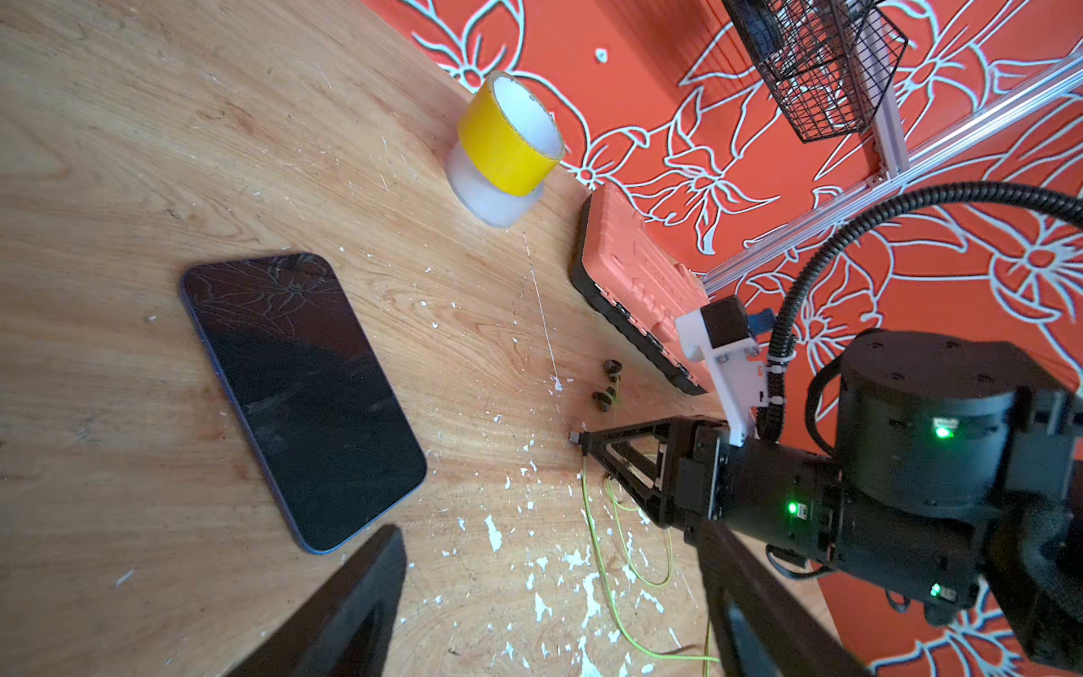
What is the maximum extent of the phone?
The overall length of the phone works out to 5.8 inches.
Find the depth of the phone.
From the lens, the phone is about 7.8 inches away.
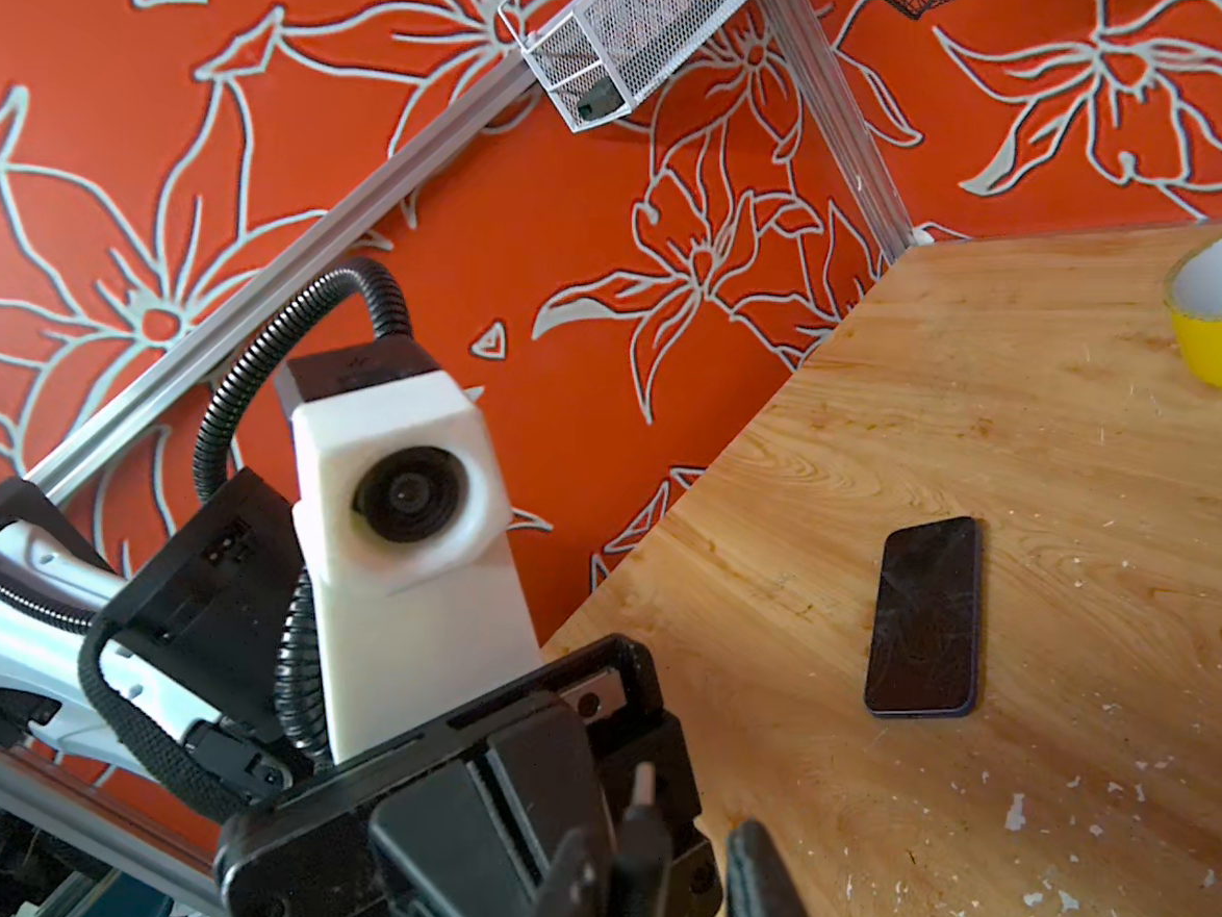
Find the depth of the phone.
From the lens, the phone is about 18.7 inches away.
